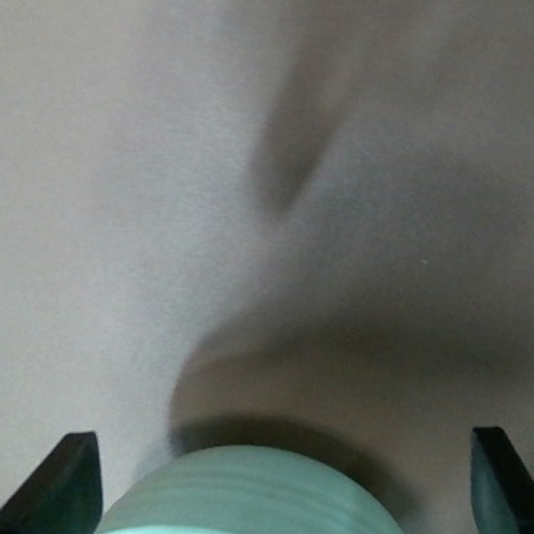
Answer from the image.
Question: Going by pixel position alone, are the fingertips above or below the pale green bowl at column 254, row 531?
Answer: above

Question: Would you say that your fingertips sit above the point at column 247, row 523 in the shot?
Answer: yes

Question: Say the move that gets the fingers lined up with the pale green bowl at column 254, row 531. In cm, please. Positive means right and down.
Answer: (-1.0, 2.7)

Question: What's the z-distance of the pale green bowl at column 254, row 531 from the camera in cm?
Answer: 16.8

